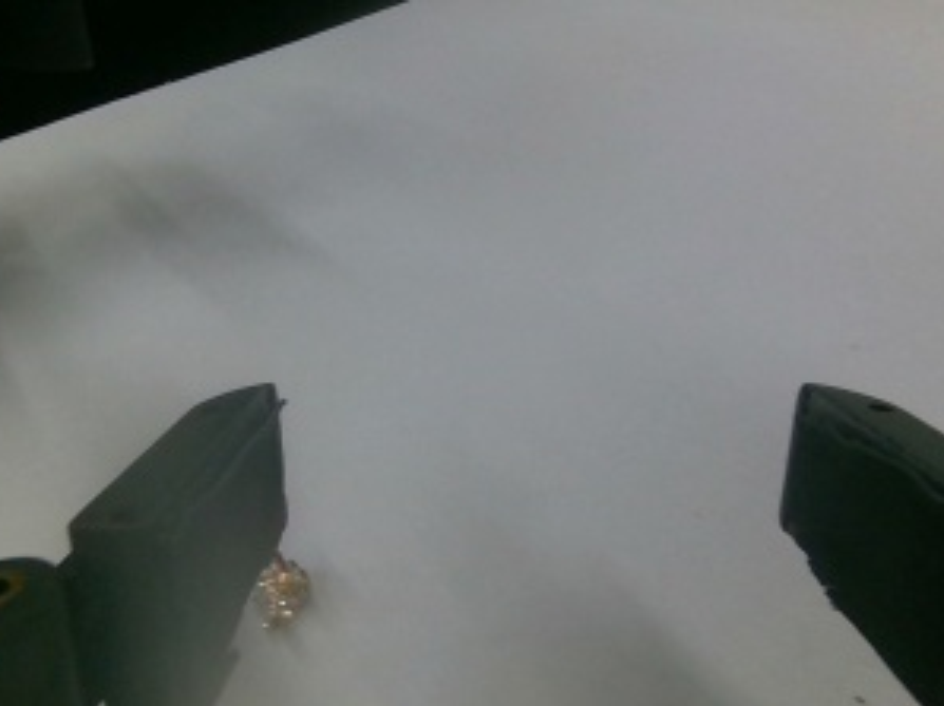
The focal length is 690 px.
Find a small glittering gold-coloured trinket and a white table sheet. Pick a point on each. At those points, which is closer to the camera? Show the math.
Small glittering gold-coloured trinket: pixel (280, 590), depth ≈ 15.6 cm
White table sheet: pixel (622, 239), depth ≈ 23.4 cm
Compare the depths: 15.6 < 23.4
Closer to the camera: small glittering gold-coloured trinket
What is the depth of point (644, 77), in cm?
32.2
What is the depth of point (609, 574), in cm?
14.8
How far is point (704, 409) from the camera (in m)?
0.176
